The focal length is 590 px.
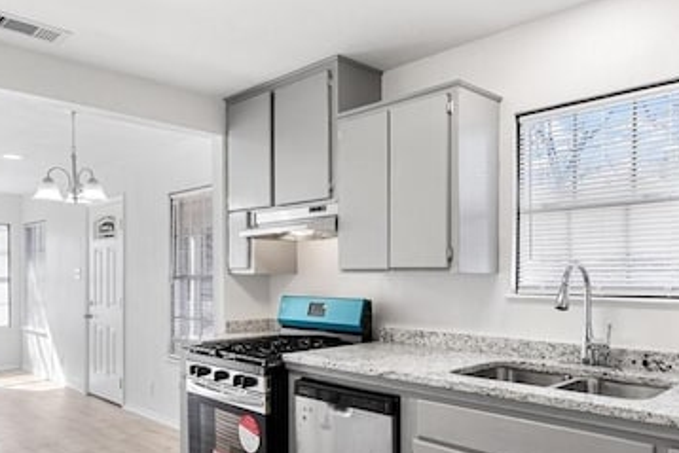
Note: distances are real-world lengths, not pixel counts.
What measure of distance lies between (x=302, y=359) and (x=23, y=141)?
4.03m

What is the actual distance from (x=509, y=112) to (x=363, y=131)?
29.5 inches

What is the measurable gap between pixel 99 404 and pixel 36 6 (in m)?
4.74

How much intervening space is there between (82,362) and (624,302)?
21.5 feet

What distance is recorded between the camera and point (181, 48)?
3.34 metres

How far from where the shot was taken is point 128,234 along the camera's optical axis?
21.1ft

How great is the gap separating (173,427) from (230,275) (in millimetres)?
2069

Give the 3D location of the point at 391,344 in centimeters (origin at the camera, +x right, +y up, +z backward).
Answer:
(30, -66, -326)

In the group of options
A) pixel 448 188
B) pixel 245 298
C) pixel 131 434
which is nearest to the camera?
pixel 448 188

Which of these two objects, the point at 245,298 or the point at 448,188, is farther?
the point at 245,298

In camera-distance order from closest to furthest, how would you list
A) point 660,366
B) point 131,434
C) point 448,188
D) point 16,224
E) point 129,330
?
point 660,366 → point 448,188 → point 131,434 → point 129,330 → point 16,224

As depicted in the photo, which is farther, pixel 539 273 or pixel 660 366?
pixel 539 273

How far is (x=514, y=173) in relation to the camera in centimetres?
281

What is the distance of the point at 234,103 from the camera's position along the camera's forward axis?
414 centimetres

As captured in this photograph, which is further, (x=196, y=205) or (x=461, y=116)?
(x=196, y=205)

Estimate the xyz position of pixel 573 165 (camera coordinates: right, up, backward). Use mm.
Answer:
(1065, 276, -2591)

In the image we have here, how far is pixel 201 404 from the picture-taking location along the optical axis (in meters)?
3.30

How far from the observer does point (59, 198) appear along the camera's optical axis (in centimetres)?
473

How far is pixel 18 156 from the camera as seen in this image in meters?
6.34

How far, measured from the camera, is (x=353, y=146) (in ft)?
10.4

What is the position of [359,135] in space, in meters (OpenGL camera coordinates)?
(0.12, 0.46, -3.14)

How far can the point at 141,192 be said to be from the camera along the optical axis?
6.23m

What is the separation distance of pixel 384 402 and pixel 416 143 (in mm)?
1223
